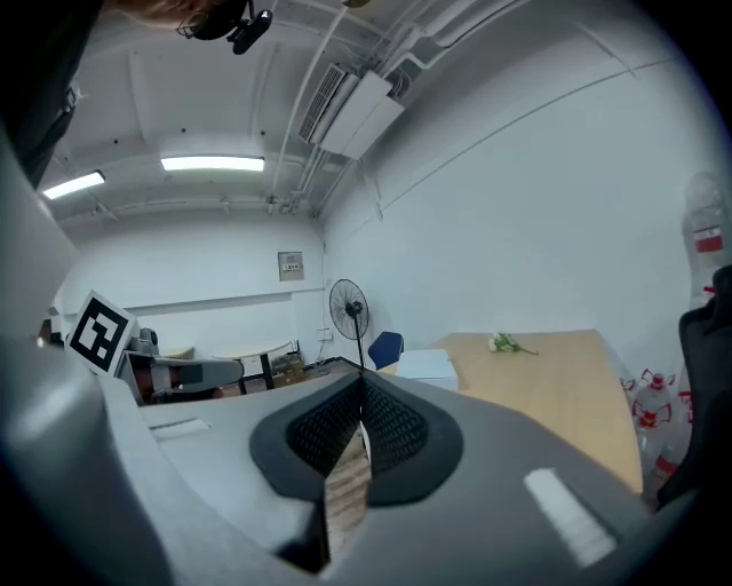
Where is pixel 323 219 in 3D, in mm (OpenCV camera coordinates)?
(-801, -1383, 3239)

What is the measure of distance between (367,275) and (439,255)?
104.2 cm

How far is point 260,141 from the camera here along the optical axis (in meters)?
1.592

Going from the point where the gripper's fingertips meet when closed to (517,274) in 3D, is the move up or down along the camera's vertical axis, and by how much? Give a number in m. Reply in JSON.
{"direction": "up", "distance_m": 0.149}

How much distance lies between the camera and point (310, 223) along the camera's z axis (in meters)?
3.243

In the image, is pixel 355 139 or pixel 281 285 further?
pixel 281 285

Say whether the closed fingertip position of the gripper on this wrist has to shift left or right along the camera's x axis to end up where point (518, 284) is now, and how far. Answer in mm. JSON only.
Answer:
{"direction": "right", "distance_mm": 987}

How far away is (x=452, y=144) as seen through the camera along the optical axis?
109.6 cm

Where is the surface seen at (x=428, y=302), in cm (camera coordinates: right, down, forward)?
(57.9, 12.1, 150.1)

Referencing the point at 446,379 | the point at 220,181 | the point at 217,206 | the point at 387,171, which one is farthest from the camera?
the point at 217,206

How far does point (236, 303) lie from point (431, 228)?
2.973 meters

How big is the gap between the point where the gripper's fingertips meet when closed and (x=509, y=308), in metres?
1.280

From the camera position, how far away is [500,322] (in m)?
0.996

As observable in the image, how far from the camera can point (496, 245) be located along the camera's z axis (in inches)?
38.54

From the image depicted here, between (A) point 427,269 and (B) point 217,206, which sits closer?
(A) point 427,269

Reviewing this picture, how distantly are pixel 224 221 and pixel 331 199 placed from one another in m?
1.906

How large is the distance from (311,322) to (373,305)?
4.765ft

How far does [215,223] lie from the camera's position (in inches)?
91.14

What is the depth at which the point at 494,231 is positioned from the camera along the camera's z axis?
0.978 meters

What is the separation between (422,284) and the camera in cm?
153.3

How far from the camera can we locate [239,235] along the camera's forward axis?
253.6 centimetres

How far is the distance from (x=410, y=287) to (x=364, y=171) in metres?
1.556

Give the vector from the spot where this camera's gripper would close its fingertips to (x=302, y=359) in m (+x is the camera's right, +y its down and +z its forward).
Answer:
(-1.088, 1.211, 2.778)

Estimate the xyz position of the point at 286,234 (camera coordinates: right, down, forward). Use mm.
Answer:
(-1429, -1022, 2980)

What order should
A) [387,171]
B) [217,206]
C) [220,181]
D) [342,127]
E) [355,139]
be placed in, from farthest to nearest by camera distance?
[217,206], [220,181], [387,171], [355,139], [342,127]

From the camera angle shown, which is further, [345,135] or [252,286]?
[252,286]

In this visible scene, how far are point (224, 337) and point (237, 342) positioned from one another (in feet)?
0.739
